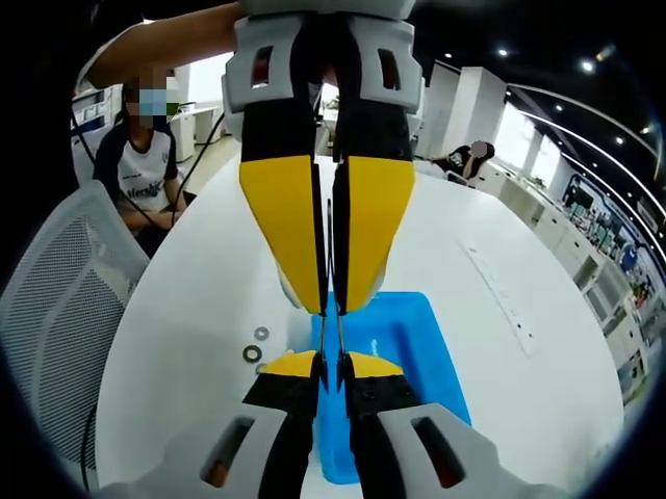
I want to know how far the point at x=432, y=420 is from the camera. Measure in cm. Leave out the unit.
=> 4.9
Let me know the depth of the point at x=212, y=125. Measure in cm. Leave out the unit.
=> 301.9
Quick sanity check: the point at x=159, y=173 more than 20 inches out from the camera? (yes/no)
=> Yes.
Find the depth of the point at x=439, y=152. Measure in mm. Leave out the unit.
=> 3825
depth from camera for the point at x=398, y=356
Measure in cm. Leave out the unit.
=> 21.4
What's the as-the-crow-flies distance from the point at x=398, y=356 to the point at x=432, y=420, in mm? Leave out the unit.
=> 180
